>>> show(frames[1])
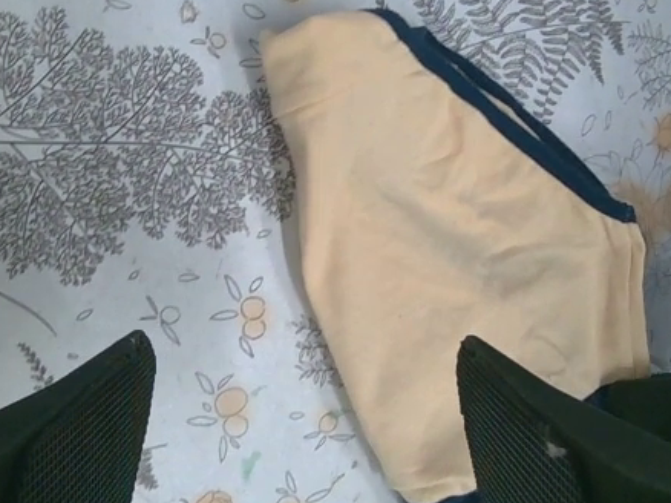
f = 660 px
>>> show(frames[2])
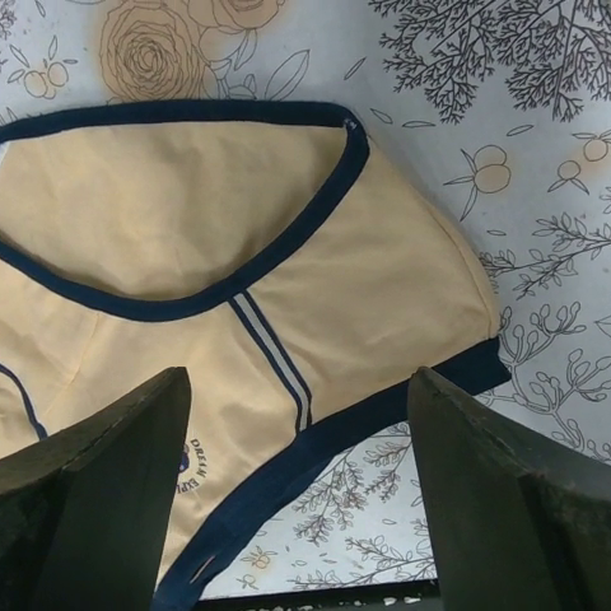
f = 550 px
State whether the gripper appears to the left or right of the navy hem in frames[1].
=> left
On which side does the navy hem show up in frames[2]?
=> left
